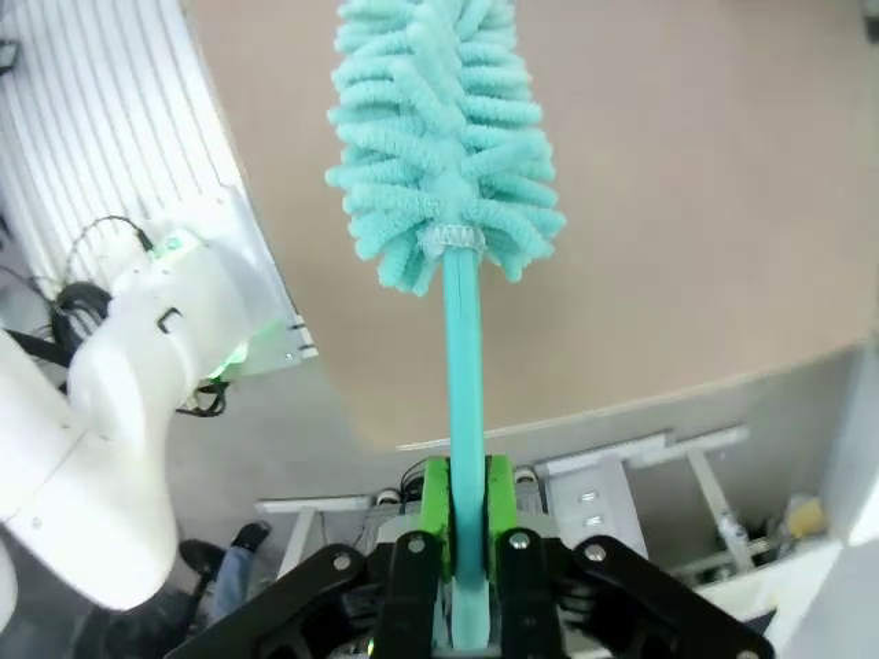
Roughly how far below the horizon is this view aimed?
62°

